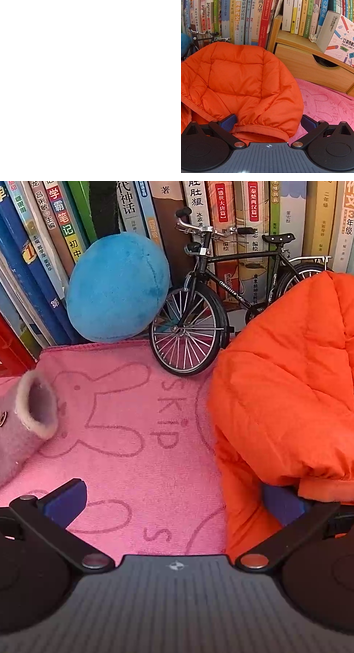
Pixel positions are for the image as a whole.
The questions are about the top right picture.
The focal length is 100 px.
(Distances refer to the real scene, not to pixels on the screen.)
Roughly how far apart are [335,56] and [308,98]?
0.112m

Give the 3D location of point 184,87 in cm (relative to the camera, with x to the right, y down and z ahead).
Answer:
(-13.6, -0.1, 12.1)

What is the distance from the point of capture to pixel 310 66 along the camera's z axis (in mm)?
196

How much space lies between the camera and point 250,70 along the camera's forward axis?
16.3cm

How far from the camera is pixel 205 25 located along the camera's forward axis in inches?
7.17

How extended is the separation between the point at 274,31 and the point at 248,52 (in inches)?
2.50

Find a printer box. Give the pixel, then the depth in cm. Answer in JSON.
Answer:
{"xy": [343, 39], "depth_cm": 13.6}

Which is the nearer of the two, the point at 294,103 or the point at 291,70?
the point at 294,103

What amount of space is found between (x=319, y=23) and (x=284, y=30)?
0.295 feet

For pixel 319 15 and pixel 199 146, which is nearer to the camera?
pixel 199 146

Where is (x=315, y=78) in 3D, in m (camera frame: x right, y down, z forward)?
(0.112, -0.019, 0.216)

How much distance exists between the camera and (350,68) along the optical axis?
0.578ft

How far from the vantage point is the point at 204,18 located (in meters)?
0.166

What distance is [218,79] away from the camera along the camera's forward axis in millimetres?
151

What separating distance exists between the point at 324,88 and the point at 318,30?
146 millimetres

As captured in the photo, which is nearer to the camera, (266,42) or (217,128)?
(217,128)

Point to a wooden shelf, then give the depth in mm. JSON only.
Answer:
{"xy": [313, 66], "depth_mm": 194}

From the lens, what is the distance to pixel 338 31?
0.128 m

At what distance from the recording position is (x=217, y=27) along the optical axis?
198mm
